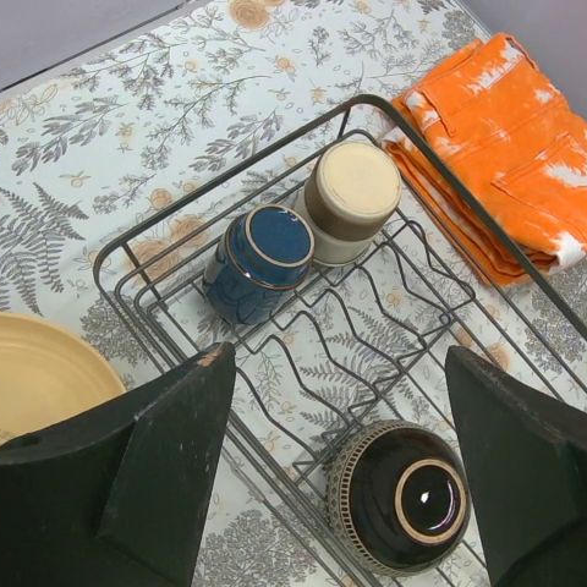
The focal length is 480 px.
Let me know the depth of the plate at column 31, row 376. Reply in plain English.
I'd say 33.4 centimeters.
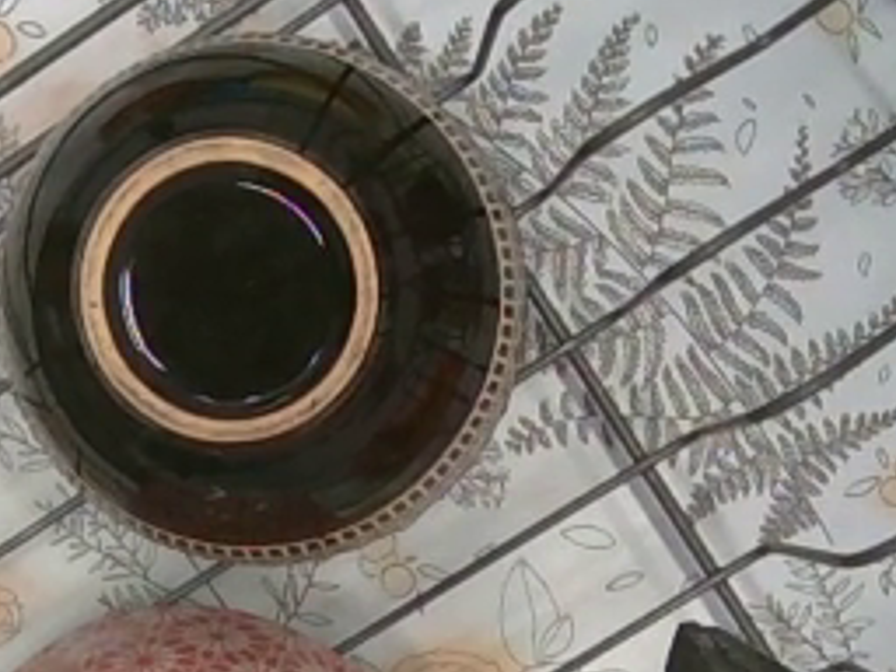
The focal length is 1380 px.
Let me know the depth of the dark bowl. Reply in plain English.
I'd say 24.1 centimeters.
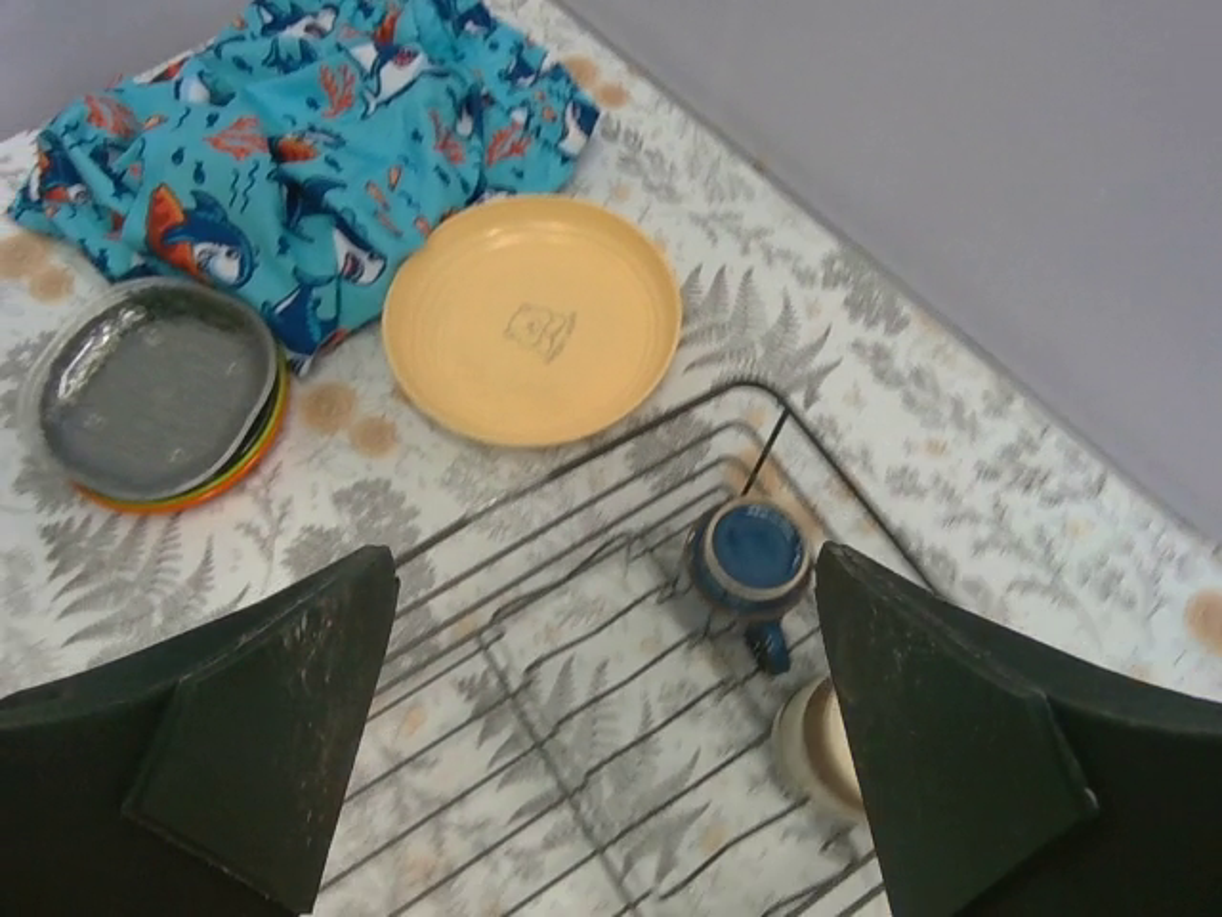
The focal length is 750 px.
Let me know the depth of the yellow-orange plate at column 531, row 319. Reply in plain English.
I'd say 52.4 centimeters.
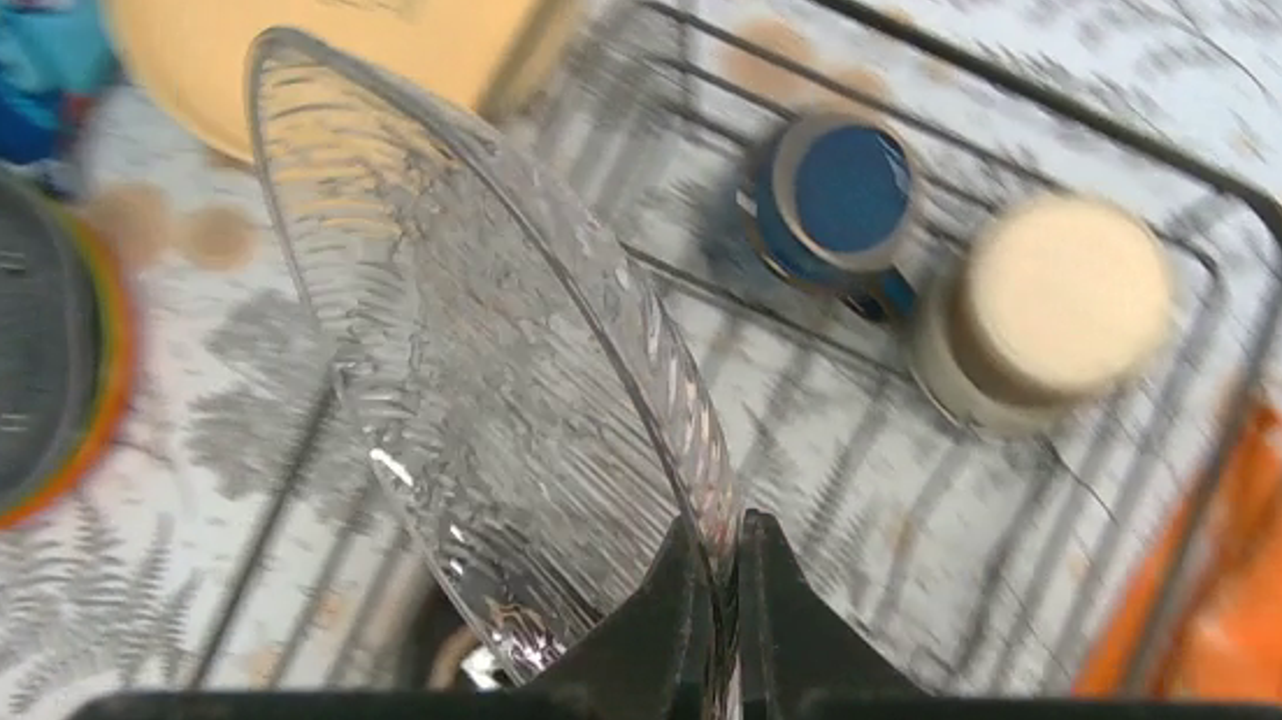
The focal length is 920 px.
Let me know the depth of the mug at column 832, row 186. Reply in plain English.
I'd say 29.2 centimeters.
